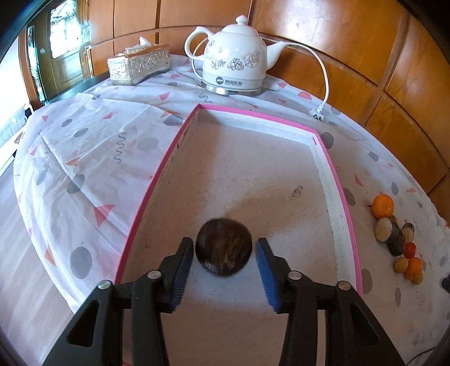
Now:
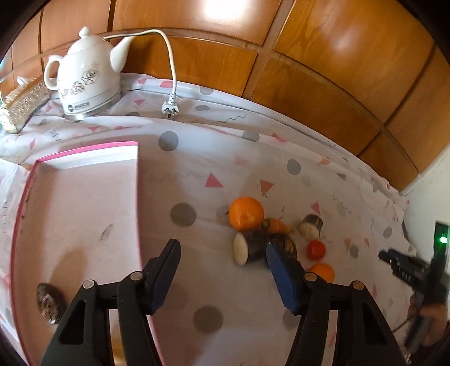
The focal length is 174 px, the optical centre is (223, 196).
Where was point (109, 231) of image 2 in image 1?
[300, 191]
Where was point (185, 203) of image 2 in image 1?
[347, 189]
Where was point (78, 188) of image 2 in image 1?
[255, 146]
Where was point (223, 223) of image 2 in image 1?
[368, 211]
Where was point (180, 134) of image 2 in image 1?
[334, 137]
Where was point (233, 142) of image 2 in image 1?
[363, 156]
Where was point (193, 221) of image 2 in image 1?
[354, 203]
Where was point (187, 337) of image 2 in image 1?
hidden
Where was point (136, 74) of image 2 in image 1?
[274, 77]
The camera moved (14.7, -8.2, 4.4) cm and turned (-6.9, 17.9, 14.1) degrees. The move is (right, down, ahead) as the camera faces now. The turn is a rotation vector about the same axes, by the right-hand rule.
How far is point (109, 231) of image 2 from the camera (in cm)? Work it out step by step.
In image 1: (300, 191)
Lens distortion: too large to triangulate
Estimated depth ≈ 15.9 cm
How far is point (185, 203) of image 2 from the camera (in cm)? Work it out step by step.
In image 1: (347, 189)
Lens distortion: too large to triangulate
Estimated depth ≈ 20.7 cm
